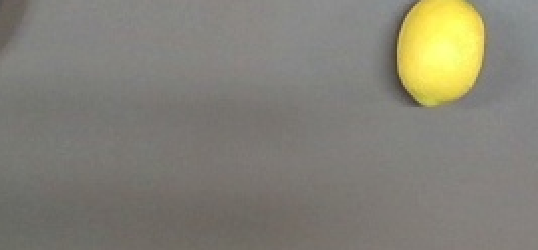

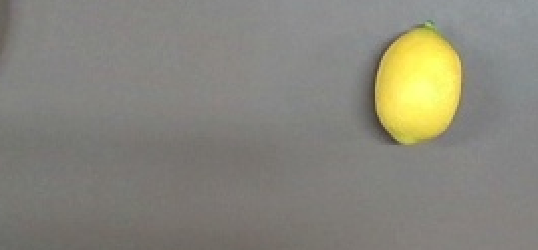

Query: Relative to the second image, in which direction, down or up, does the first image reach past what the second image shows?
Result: down
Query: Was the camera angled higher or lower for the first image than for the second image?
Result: lower
